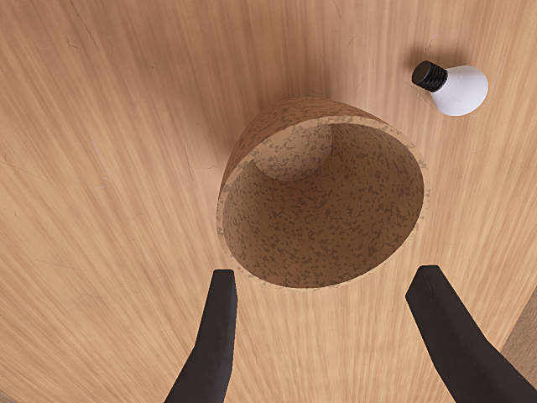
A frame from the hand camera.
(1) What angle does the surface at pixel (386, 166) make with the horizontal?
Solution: 81°
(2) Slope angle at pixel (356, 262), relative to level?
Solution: 87°
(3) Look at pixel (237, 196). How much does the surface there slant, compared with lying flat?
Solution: 78°
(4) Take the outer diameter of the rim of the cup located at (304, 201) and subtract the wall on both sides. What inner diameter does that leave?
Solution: 78 mm
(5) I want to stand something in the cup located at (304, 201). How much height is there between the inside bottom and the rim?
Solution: 73 mm
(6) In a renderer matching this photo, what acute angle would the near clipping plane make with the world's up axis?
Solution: 55°
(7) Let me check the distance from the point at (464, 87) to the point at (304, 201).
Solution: 99 mm
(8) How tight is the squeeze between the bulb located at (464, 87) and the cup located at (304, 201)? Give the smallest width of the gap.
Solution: 38 mm
